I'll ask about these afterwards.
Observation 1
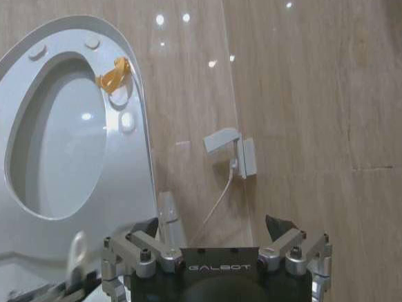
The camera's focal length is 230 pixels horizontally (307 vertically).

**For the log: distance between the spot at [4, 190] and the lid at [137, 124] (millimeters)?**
About 274 millimeters

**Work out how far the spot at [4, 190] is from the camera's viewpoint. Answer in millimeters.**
About 442 millimeters

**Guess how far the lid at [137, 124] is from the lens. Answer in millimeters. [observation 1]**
About 475 millimeters

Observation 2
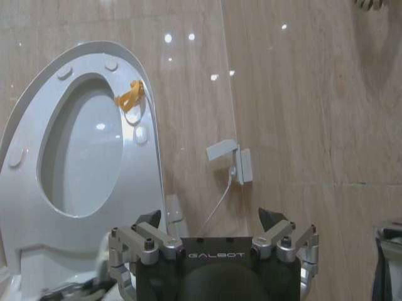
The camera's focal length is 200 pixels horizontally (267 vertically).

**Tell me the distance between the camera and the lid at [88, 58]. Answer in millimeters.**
About 591 millimeters

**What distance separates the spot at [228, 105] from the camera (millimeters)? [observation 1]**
About 852 millimeters

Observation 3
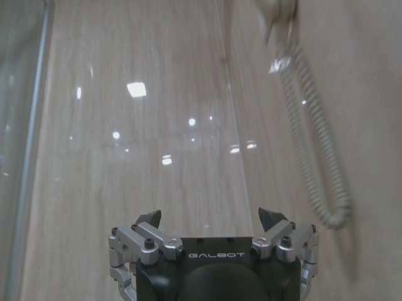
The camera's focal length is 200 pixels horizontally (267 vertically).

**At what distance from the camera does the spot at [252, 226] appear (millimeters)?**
About 730 millimeters

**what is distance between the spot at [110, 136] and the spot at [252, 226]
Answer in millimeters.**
About 619 millimeters

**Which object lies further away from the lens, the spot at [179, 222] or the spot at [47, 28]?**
The spot at [47, 28]

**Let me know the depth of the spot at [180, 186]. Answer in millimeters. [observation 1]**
About 803 millimeters

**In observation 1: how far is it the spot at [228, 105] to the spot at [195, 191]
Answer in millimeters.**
About 276 millimeters

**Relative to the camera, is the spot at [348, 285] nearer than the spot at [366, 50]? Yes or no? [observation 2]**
No

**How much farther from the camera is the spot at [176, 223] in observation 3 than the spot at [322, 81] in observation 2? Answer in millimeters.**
413 millimeters

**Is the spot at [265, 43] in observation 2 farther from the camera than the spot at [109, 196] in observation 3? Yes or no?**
No

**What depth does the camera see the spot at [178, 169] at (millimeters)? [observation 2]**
About 843 millimeters

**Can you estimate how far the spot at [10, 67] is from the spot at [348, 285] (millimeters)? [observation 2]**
About 1189 millimeters

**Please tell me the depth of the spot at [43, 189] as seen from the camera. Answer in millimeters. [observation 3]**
About 793 millimeters

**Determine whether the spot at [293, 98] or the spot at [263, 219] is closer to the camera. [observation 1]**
The spot at [293, 98]

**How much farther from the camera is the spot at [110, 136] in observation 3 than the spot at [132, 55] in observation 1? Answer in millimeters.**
302 millimeters

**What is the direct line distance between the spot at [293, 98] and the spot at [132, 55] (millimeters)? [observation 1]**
About 364 millimeters

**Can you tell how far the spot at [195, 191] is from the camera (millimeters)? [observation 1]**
About 801 millimeters

